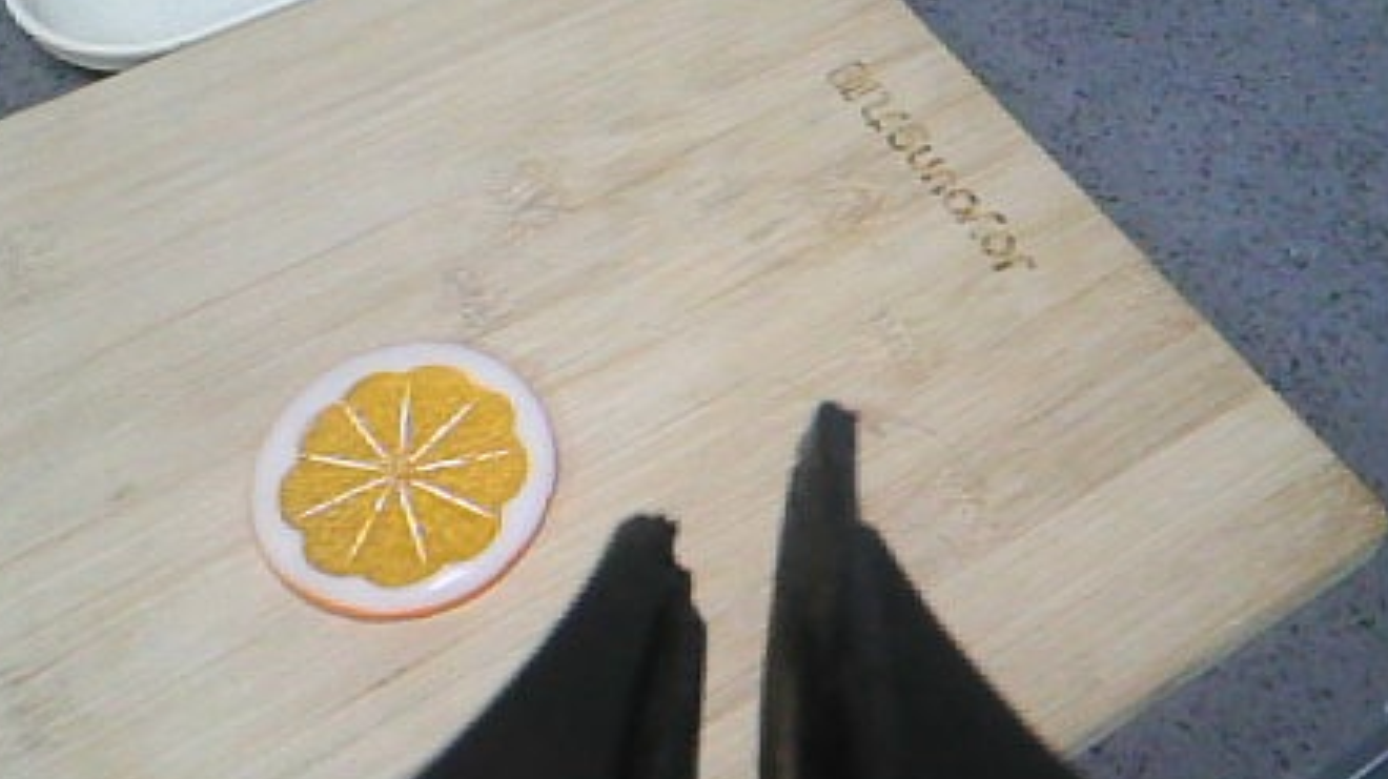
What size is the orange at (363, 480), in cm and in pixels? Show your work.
Physical size ≈ 5.6 cm
Edges: (257, 480), (553, 480)
Apparent size = 553 - 257 = 296 px
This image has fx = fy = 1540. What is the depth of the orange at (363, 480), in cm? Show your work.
Distance from the camera = focal length × physical size / apparent size = 1540 × 5.6 / 296 = 29.1 cm
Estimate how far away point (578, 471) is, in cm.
30.4
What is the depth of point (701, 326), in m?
0.325
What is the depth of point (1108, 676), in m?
0.282
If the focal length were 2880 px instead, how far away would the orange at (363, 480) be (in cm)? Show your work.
Distance from the camera = focal length × physical size / apparent size = 2880 × 5.6 / 296 = 54.5 cm
